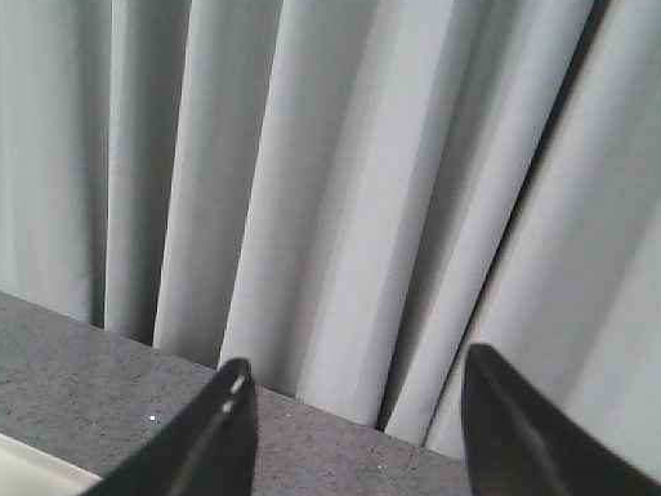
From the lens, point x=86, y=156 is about 27.7 in away.
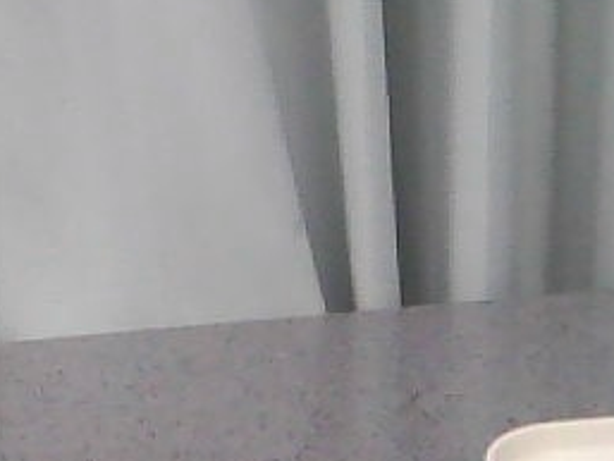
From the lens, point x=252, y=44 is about 25.0 in away.
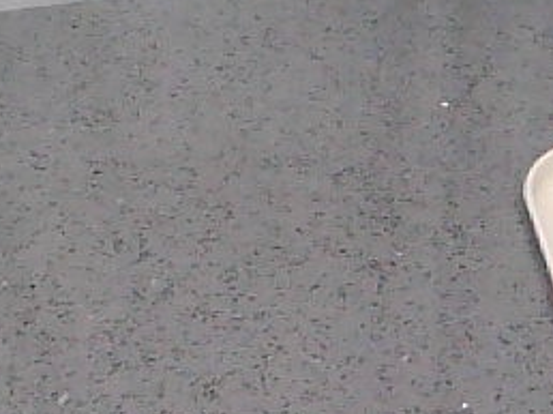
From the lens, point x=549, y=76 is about 22.0 in away.
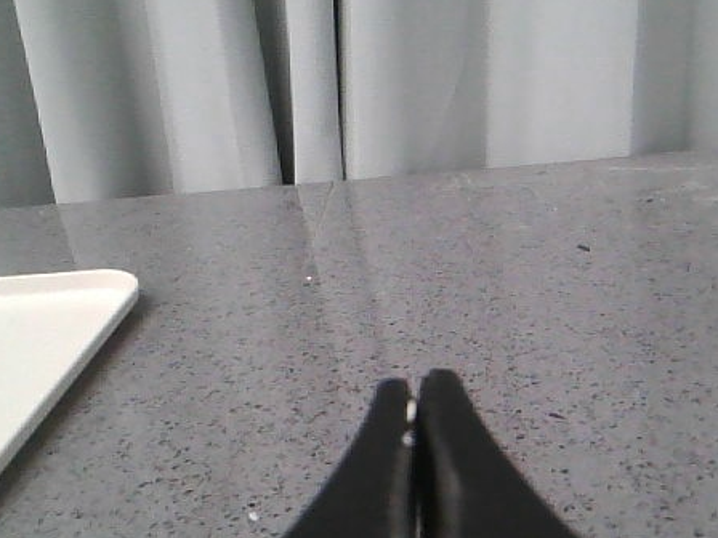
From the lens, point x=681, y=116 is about 26.2 in away.
